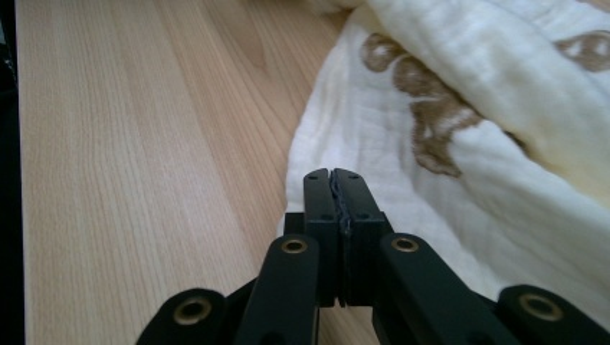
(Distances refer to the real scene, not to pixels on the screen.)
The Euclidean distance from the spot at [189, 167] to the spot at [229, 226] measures three centimetres.
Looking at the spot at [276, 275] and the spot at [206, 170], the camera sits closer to the spot at [276, 275].
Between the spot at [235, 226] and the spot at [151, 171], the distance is five centimetres.
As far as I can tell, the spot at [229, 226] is twelve centimetres from the camera.
